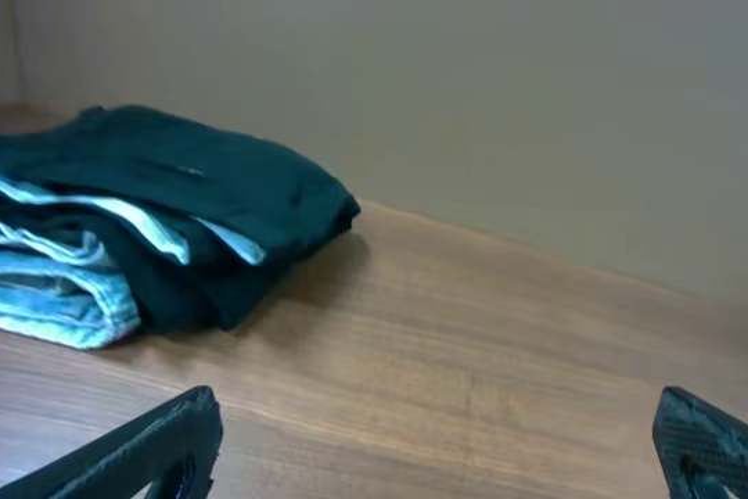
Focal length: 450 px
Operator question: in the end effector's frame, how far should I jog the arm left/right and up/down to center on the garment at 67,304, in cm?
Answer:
left by 28.0 cm, then down by 11.0 cm
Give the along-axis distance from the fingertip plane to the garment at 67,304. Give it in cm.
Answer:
21.0 cm
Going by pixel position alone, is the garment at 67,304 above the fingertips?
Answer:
yes
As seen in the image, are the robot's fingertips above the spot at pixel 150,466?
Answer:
yes
